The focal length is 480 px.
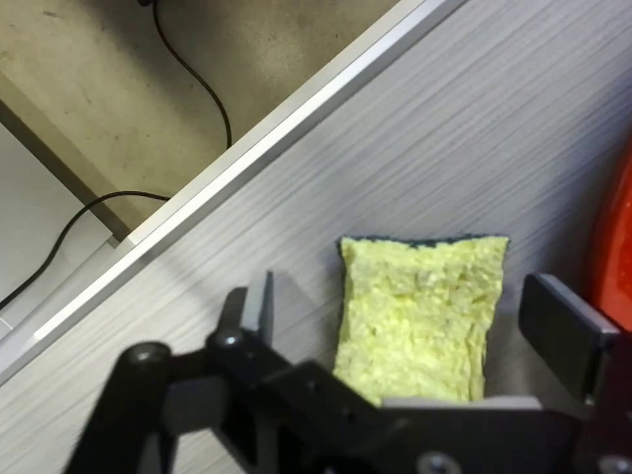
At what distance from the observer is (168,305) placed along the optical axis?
0.170 m

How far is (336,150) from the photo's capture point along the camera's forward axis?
0.497 feet

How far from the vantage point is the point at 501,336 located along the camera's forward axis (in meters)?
0.177

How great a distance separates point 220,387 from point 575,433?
73 millimetres

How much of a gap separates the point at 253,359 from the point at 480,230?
92 mm

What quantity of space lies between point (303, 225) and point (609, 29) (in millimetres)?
106

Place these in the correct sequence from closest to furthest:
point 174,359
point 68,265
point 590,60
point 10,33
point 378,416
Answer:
1. point 378,416
2. point 174,359
3. point 590,60
4. point 68,265
5. point 10,33

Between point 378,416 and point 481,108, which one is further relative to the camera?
point 481,108

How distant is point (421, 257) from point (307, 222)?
0.038 metres

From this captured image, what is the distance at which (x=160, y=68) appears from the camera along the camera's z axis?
0.995m

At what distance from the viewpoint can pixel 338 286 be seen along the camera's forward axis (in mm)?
169

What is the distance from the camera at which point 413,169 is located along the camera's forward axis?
0.506ft

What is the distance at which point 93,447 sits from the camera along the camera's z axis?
0.273 ft

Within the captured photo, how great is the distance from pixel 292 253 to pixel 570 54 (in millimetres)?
103

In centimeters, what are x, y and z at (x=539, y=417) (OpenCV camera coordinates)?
(4.4, 3.5, 9.6)

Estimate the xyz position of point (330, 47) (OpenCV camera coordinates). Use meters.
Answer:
(0.030, -0.392, 1.001)

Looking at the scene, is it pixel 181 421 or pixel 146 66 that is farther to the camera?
pixel 146 66

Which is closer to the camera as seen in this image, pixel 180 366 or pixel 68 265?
pixel 180 366

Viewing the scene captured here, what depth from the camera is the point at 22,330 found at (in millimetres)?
694

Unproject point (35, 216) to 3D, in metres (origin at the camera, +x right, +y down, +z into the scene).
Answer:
(-0.518, -0.037, 0.880)

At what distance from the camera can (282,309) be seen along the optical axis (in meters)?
0.171

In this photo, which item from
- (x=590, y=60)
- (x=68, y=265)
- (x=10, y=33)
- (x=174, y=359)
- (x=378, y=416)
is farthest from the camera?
(x=10, y=33)

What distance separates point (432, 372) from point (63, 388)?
137mm
